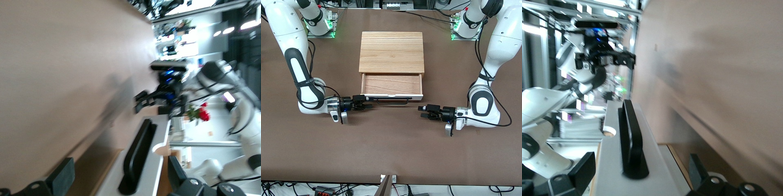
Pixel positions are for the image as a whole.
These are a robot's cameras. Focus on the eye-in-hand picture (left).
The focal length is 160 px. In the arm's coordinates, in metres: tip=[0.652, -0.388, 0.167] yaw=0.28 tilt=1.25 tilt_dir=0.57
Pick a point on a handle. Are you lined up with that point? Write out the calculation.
Handle: at (139, 157)
Where the gripper would land, going straight down: (8, 154)
Error right in the image ≈ 0.147 m
Error up in the image ≈ -0.022 m
Image right, in the arm's axes = (cos(yaw), sin(yaw)) = (cos(0.28), sin(0.28)) = (0.961, 0.276)
Image up, in the arm's axes = (-sin(yaw), cos(yaw)) = (-0.276, 0.961)
Move = error right × image right + error up × image up = 0.147 × (0.961, 0.276) + (-0.022) × (-0.276, 0.961) = (0.147, 0.019) m
New position = tip + move = (0.652, -0.388) + (0.147, 0.019) = (0.799, -0.369) m
Distance to move = √(0.147² + 0.019²) = 0.148 m
Lined up (within 0.02 m)? 0.148 ≥ 0.02, so no
